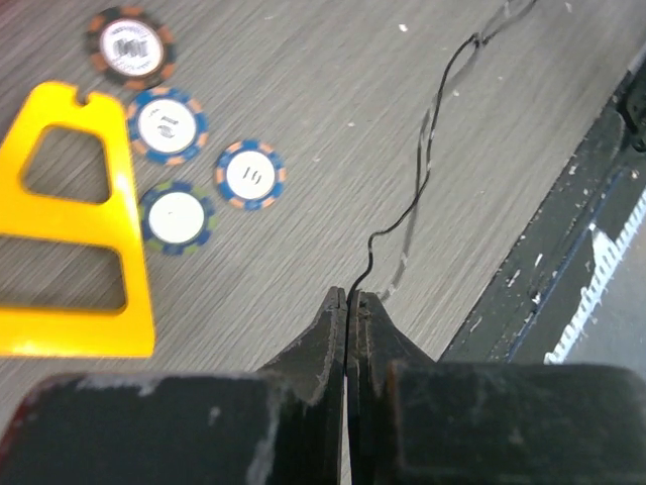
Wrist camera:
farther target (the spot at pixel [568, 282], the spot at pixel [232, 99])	the spot at pixel [568, 282]
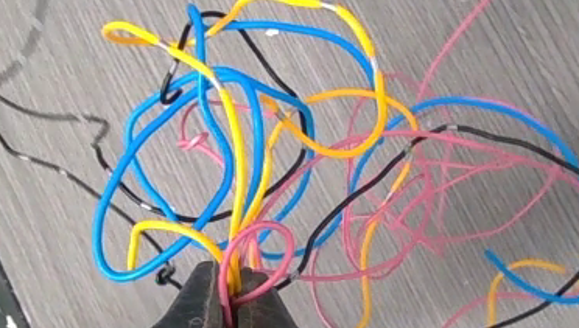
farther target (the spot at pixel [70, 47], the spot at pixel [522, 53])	the spot at pixel [70, 47]
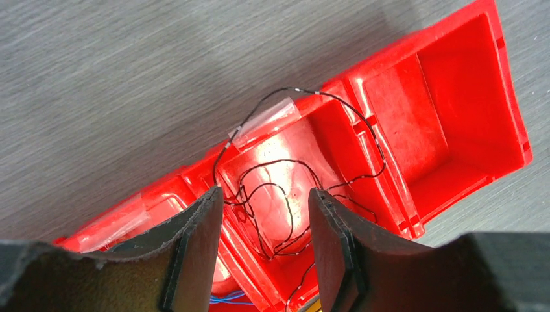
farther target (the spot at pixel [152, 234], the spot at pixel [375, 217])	the spot at pixel [375, 217]
